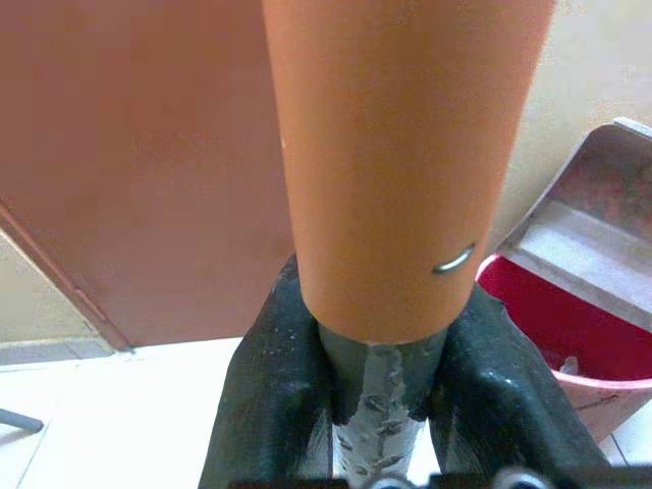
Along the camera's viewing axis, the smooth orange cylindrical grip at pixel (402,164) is 5 cm out.
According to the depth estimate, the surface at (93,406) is 91 cm from the camera.
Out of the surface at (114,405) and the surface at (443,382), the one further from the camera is the surface at (114,405).
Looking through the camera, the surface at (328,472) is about 7 cm away.
